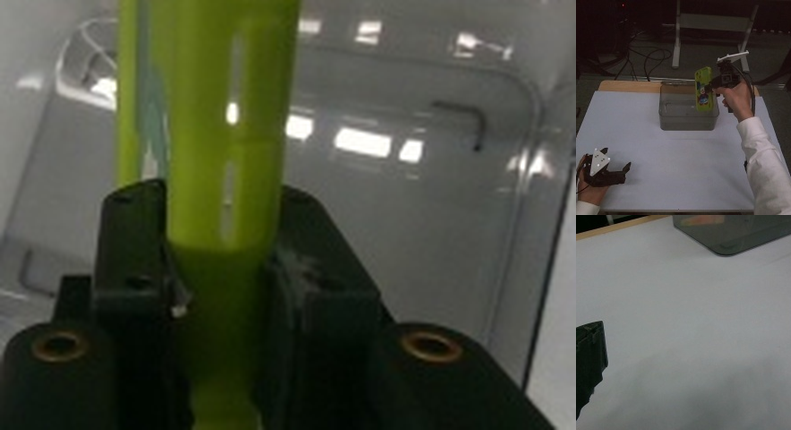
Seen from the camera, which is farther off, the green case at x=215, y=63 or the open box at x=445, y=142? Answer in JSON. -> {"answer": "open box"}
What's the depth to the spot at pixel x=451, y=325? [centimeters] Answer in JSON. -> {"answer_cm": 28.6}
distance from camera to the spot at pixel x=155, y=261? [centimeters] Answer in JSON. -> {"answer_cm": 8.2}
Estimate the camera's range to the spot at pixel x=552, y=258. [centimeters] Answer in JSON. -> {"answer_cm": 19.1}
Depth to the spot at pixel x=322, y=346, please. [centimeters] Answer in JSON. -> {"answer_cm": 7.9}
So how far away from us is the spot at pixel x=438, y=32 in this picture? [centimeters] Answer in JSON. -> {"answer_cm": 31.1}
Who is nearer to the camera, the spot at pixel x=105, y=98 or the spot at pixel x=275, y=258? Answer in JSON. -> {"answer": "spot at pixel x=275, y=258"}
